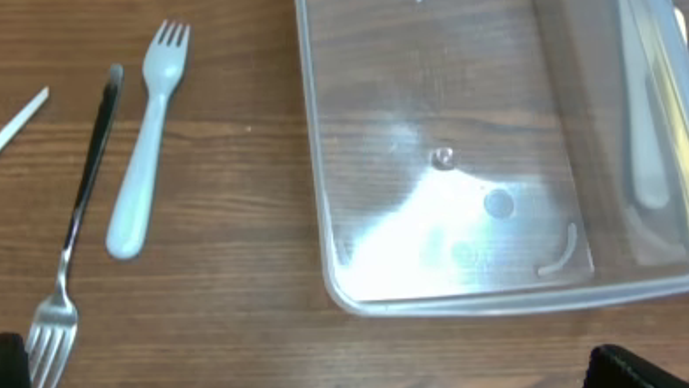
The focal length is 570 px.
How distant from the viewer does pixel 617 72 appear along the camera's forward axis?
331 mm

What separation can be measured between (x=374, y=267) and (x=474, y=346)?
0.233 ft

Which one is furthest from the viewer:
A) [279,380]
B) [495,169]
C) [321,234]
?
[495,169]

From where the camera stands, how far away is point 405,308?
31.9 cm

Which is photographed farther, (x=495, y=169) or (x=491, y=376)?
(x=495, y=169)

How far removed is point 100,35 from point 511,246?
0.964 ft

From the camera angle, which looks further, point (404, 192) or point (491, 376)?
point (404, 192)

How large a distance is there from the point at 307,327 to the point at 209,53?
7.28 inches

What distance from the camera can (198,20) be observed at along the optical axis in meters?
0.372

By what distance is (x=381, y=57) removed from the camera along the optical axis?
378 millimetres

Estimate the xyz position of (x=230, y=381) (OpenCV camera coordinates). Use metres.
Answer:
(-0.063, 0.102, 0.313)

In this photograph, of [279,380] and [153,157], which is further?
[153,157]

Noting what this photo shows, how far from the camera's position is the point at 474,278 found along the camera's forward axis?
1.128 ft

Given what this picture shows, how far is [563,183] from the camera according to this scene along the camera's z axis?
367 millimetres

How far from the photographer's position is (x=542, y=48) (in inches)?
15.50

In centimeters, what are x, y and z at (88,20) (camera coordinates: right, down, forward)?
(-17.1, -11.6, 36.3)

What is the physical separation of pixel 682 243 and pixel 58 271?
12.86 inches

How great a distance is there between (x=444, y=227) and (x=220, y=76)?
171 millimetres

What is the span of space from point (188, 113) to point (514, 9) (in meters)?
0.236

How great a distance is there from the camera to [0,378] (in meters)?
0.085

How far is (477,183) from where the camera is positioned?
0.361 m

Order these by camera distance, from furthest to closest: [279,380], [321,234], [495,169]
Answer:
[495,169] → [321,234] → [279,380]

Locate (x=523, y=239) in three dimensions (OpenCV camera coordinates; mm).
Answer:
(108, 27, 354)
